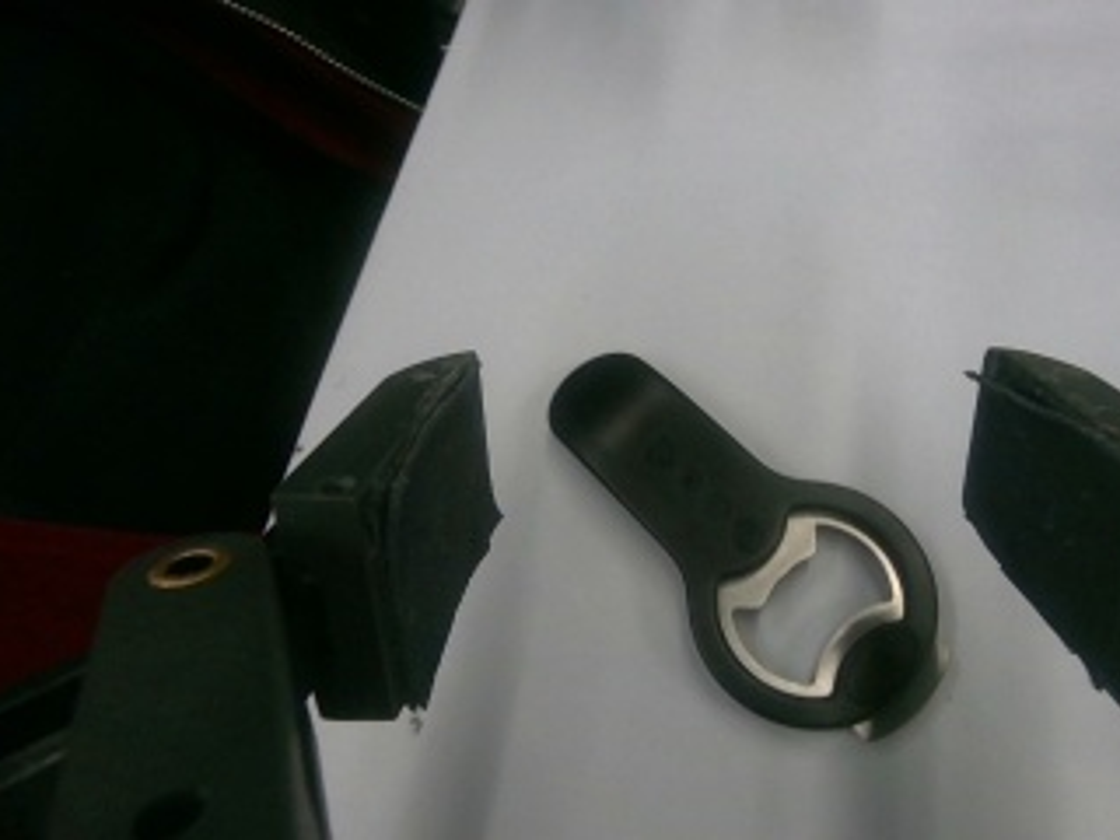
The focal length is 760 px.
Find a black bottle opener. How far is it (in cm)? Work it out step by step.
Location: (733, 516)
Endpoints: (578, 370), (914, 706)
Apparent size = √((914 − 578)² + (706 − 370)²) = 475 px
Actual size ≈ 9.6 cm
Depth = focal length × actual size / apparent size = 760 × 9.6 / 475 = 15.4 cm
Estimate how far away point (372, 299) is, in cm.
20.9
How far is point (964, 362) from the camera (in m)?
0.165
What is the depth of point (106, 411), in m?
0.210
